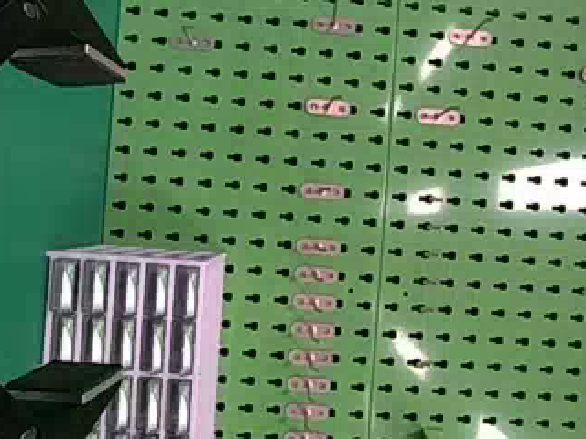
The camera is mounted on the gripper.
Prompt: What depth does the camera see the surface at column 555, row 211 at?
Response: 70.1 cm

Prompt: Where along the depth axis is the surface at column 304, row 77, counting from the camera?
Response: 70.8 cm

Prompt: Depth of the surface at column 553, row 103 from the viewer?
Response: 69.8 cm

Prompt: distance camera the surface at column 359, row 346
Response: 70.7 cm

Prompt: the surface at column 253, row 366 further than 41 cm from cam
Return a boolean.
Response: true

